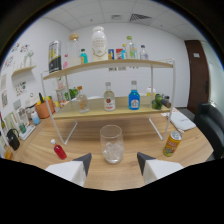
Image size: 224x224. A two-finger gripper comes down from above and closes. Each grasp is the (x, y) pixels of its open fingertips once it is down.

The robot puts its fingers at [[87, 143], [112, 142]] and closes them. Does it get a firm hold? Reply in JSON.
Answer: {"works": false, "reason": "slips"}

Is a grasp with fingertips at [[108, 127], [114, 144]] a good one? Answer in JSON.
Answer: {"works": false, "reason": "finger_hits_object"}

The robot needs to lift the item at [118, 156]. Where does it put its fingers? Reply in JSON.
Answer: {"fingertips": [[97, 140], [125, 137]]}

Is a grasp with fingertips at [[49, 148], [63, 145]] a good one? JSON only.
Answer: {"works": true}

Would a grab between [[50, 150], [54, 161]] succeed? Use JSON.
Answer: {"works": false, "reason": "misses"}

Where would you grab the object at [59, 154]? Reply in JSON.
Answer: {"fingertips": [[50, 149], [62, 144]]}

